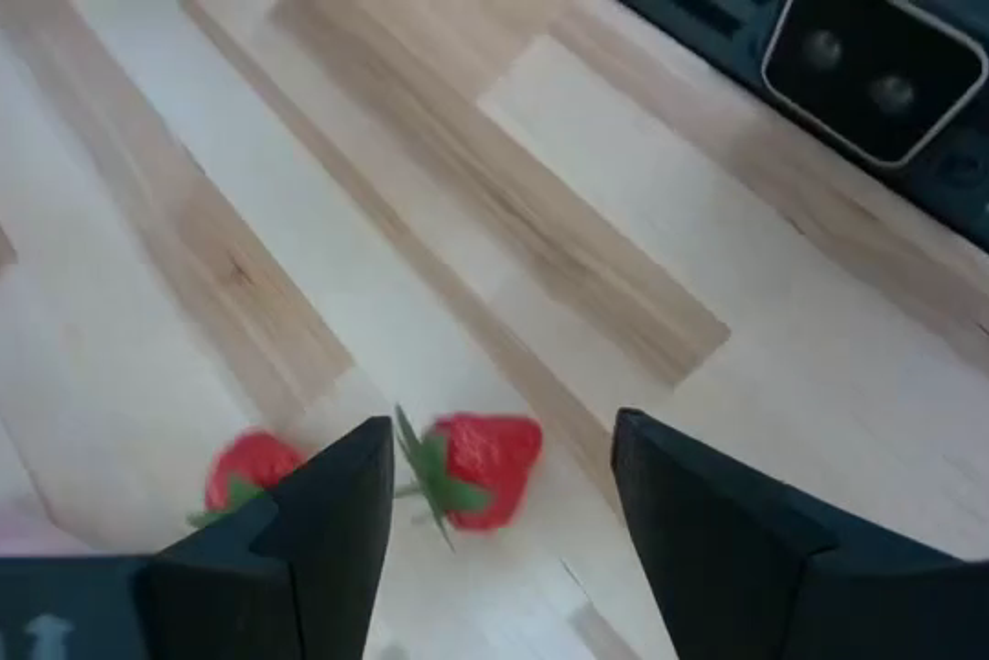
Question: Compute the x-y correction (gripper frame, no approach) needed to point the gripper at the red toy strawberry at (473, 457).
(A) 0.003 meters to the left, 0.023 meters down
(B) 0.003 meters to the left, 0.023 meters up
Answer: (A)

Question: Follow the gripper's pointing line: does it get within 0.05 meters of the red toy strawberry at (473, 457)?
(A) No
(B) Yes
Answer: (B)

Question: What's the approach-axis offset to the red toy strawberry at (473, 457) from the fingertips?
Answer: 0.031 meters

